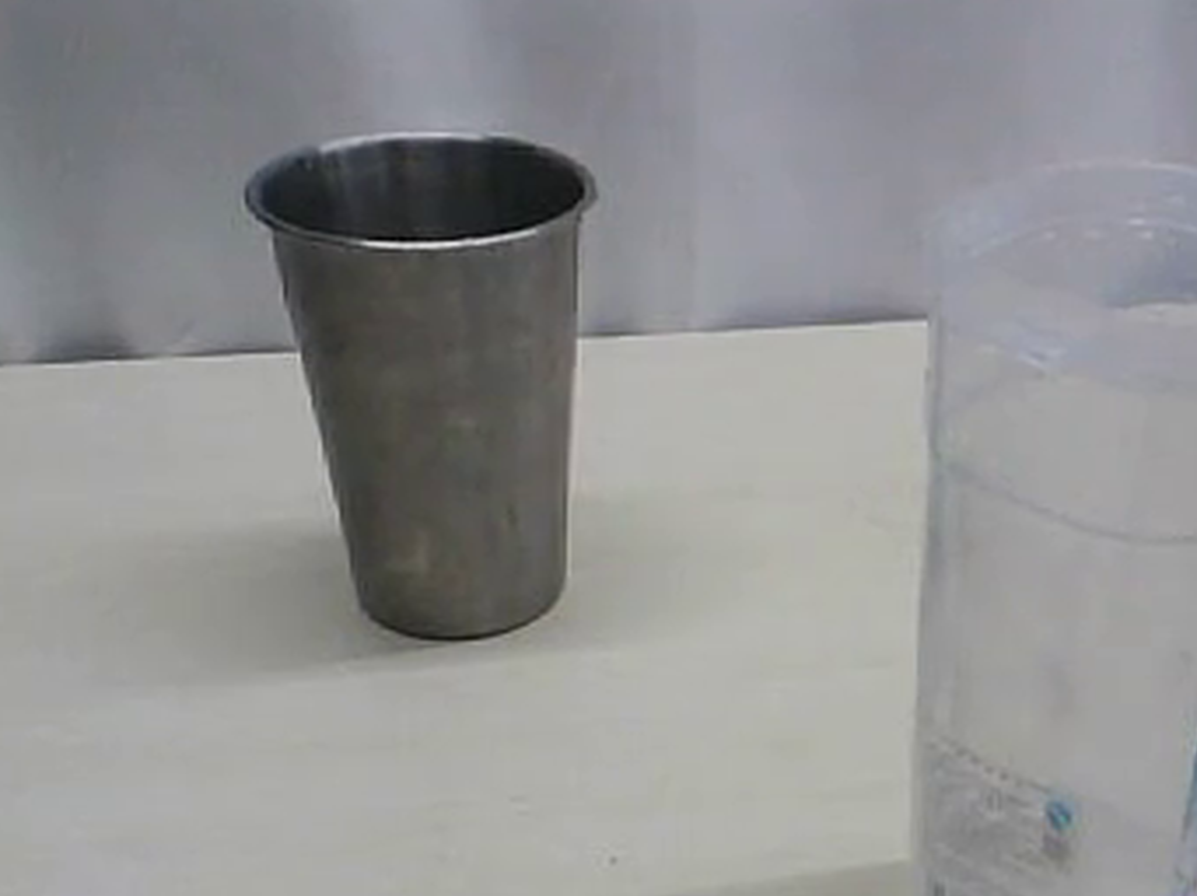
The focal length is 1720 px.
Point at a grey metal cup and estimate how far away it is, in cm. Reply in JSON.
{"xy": [421, 250], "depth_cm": 42.5}
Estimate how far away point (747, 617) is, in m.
0.522
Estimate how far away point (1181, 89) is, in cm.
68.8
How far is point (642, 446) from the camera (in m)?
0.618
